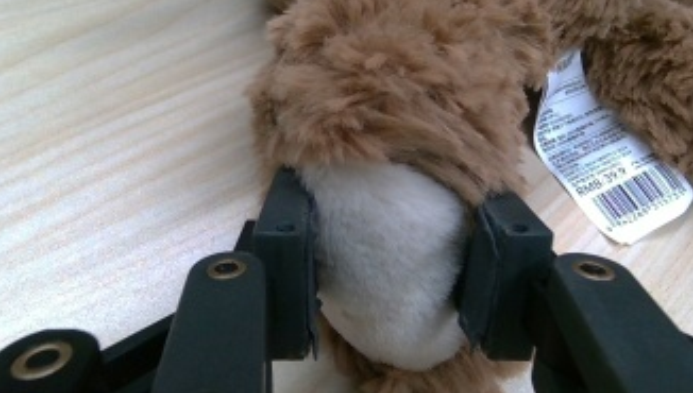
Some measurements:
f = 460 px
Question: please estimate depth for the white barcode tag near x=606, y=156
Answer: Depth: 162 mm.

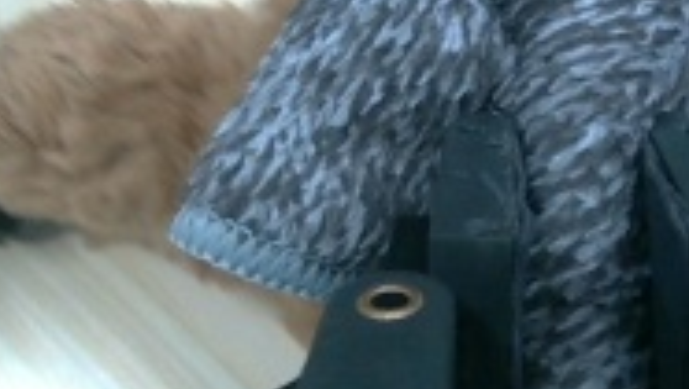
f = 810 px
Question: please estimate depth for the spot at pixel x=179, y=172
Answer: Depth: 187 mm.

